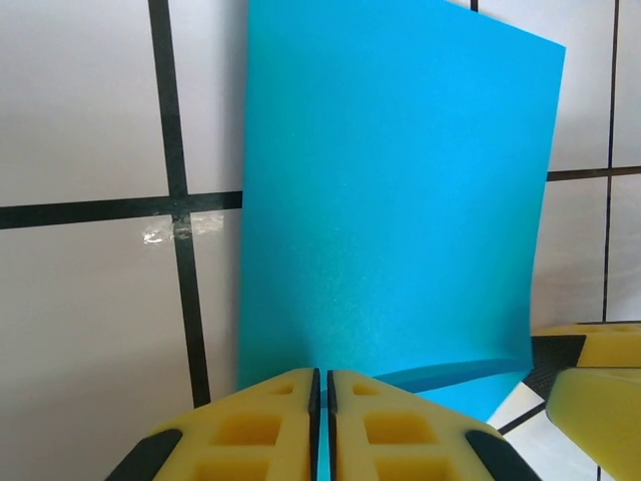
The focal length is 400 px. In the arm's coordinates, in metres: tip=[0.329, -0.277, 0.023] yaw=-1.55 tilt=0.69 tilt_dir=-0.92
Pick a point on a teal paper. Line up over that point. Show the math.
Teal paper: pixel (402, 115)
Going straight down, the gripper lands at: (296, 368)
Error right in the image ≈ 0.023 m
Error up in the image ≈ 0.066 m
Image right, in the arm's axes = (cos(yaw), sin(yaw)) = (cos(-1.55), sin(-1.55)) = (0.021, -1.000)
Image up, in the arm's axes = (-sin(yaw), cos(yaw)) = (1.000, 0.021)
Move = error right · image right + error up · image up = 0.023 · (0.021, -1.000) + 0.066 · (1.000, 0.021) = (0.066, -0.022) m
Target = tip + move = (0.329, -0.277) + (0.066, -0.022) = (0.395, -0.299) m
Length of the move = √(0.066² + (-0.022)²) = 0.070 m
Lined up before moving (within 0.02 m)? 0.070 ≥ 0.02, so no
